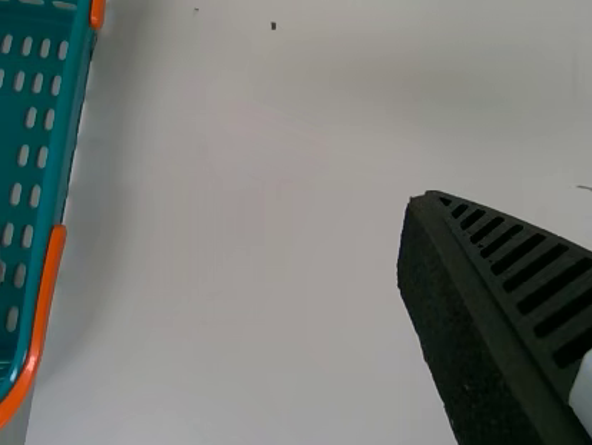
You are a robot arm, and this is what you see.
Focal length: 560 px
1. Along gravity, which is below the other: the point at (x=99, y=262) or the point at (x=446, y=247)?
the point at (x=99, y=262)
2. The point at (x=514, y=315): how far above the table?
301 millimeters
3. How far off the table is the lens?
378 millimeters
